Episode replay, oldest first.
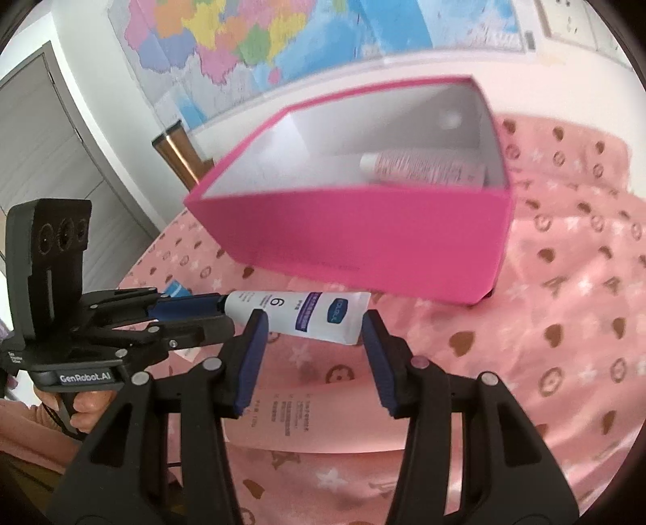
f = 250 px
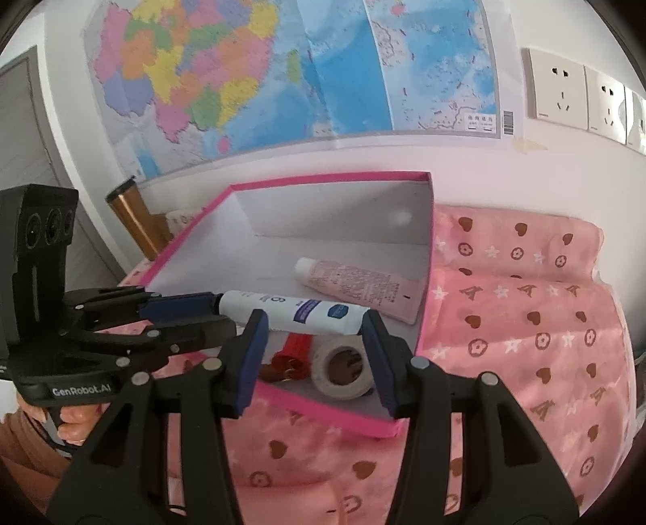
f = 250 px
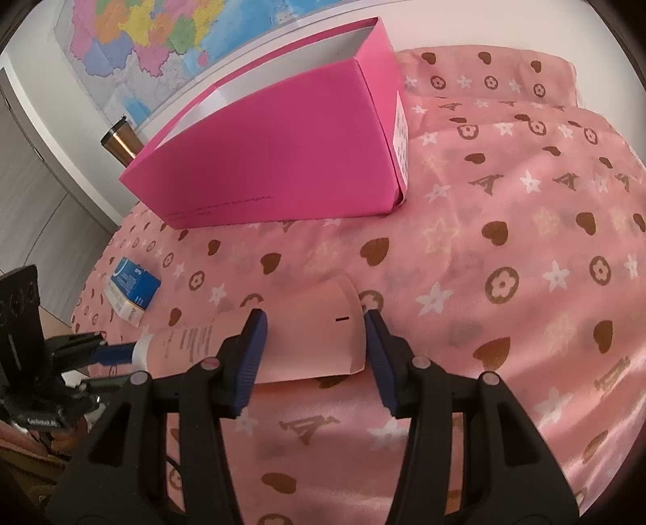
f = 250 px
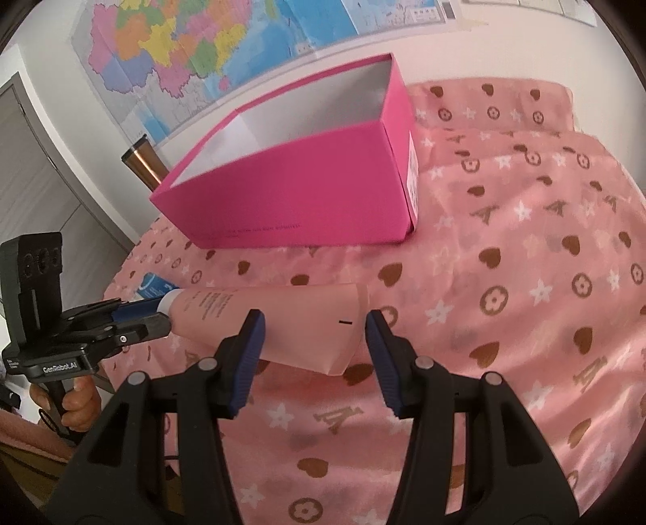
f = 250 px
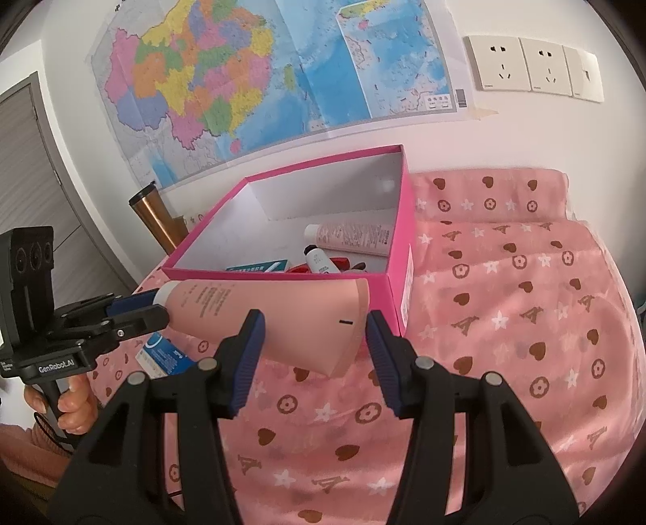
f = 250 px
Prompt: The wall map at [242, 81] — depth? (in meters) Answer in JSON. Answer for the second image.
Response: {"value_m": 0.280}

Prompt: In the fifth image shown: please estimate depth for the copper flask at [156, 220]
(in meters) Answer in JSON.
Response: {"value_m": 0.517}

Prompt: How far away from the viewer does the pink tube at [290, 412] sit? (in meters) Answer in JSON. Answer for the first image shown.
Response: {"value_m": 0.132}

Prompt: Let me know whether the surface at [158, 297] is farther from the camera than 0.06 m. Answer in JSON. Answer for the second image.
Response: {"value": true}

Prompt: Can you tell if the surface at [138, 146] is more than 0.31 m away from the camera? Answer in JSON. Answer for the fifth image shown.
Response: {"value": true}

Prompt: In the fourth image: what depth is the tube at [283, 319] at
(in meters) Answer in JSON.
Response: {"value_m": 0.122}

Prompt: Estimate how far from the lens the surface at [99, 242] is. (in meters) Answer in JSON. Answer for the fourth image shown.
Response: {"value_m": 1.050}

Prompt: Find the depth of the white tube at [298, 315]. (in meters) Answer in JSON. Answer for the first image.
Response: {"value_m": 0.127}

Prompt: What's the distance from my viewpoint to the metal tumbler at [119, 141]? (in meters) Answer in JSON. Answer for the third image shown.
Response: {"value_m": 0.386}

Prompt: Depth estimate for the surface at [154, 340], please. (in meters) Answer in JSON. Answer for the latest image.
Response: {"value_m": 0.300}

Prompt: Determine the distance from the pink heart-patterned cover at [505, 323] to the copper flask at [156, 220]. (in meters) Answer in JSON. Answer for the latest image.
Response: {"value_m": 0.676}

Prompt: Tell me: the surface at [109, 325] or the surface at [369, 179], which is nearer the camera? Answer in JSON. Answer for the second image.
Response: {"value": "surface at [109, 325]"}

